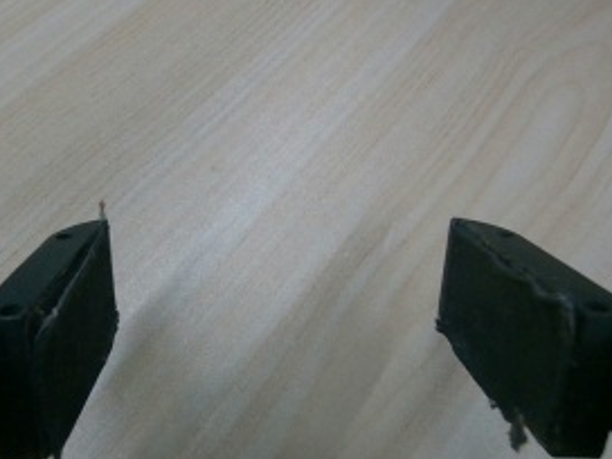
From where the picture was taken, the surface at (543, 304) is about 0.073 meters away.
The surface at (124, 70) appears at a camera distance of 0.145 meters.
The surface at (543, 304) lies at a distance from the surface at (124, 70) of about 0.129 meters.
